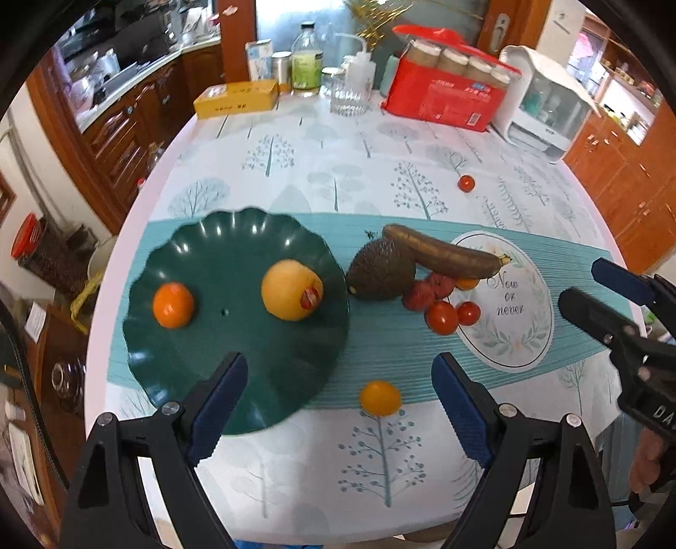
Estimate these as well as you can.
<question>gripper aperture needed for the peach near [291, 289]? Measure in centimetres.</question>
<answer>I'd say 5.4 cm.</answer>
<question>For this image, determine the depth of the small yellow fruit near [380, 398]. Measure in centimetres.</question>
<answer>Roughly 20.5 cm from the viewpoint.</answer>
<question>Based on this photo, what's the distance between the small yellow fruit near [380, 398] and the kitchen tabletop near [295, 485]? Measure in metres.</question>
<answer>Somewhere around 0.115 m.</answer>
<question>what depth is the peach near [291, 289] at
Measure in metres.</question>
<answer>0.215 m, roughly.</answer>
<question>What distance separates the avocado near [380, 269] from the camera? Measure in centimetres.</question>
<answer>23.1 cm.</answer>
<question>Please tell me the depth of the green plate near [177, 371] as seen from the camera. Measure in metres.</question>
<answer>Approximately 0.209 m.</answer>
